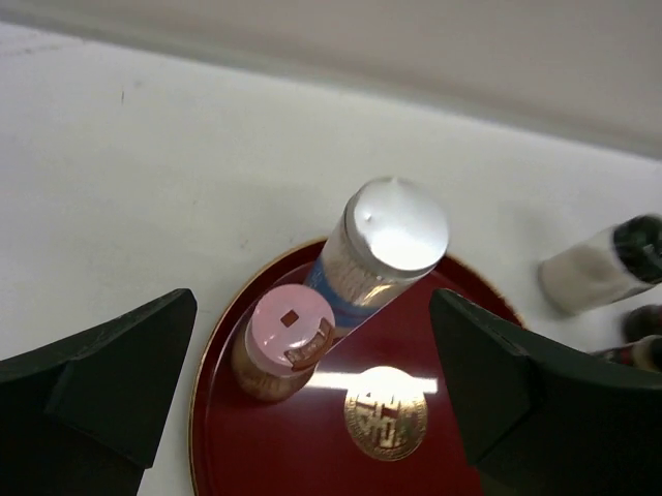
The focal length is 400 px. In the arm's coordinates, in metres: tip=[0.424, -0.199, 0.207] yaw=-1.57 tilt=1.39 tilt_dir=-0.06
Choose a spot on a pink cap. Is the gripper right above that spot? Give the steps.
Pink cap: pixel (291, 326)
Going straight down, the gripper lands at: (271, 351)
Offset right in the picture: about 0.010 m
Offset up in the picture: about 0.014 m
Picture right, in the arm's axes = (cos(yaw), sin(yaw)) = (cos(-1.57), sin(-1.57)) = (0.001, -1.000)
Picture up, in the arm's axes = (-sin(yaw), cos(yaw)) = (1.000, 0.001)
Move = offset right * picture right + offset up * picture up = 0.010 * (0.001, -1.000) + 0.014 * (1.000, 0.001) = (0.014, -0.010) m
Goal = tip + move = (0.424, -0.199) + (0.014, -0.010) = (0.438, -0.209) m
Length of the move = sqrt(0.014^2 + (-0.010)^2) = 0.017 m
Lined up (within 0.02 m)? 0.017 < 0.02, so yes
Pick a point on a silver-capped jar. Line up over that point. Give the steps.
Silver-capped jar: pixel (389, 238)
Going straight down, the gripper lands at: (271, 351)
Offset right in the picture: about 0.050 m
Offset up in the picture: about 0.050 m
Picture right, in the arm's axes = (cos(yaw), sin(yaw)) = (cos(-1.57), sin(-1.57)) = (0.001, -1.000)
Picture up, in the arm's axes = (-sin(yaw), cos(yaw)) = (1.000, 0.001)
Move = offset right * picture right + offset up * picture up = 0.050 * (0.001, -1.000) + 0.050 * (1.000, 0.001) = (0.050, -0.050) m
Goal = tip + move = (0.424, -0.199) + (0.050, -0.050) = (0.474, -0.249) m
Length of the move = sqrt(0.050^2 + (-0.050)^2) = 0.071 m
Lined up to begin with (within 0.02 m)? 0.071 >= 0.02, so no
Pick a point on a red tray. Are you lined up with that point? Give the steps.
Red tray: pixel (332, 439)
Going straight down, the gripper lands at: (271, 351)
Offset right in the picture: about 0.069 m
Offset up in the picture: about -0.036 m
Picture right, in the arm's axes = (cos(yaw), sin(yaw)) = (cos(-1.57), sin(-1.57)) = (0.001, -1.000)
Picture up, in the arm's axes = (-sin(yaw), cos(yaw)) = (1.000, 0.001)
Move = offset right * picture right + offset up * picture up = 0.069 * (0.001, -1.000) + (-0.036) * (1.000, 0.001) = (-0.036, -0.069) m
Goal = tip + move = (0.424, -0.199) + (-0.036, -0.069) = (0.388, -0.268) m
Length of the move = sqrt((-0.036)^2 + (-0.069)^2) = 0.078 m
Lined up (within 0.02 m)? 0.078 >= 0.02, so no
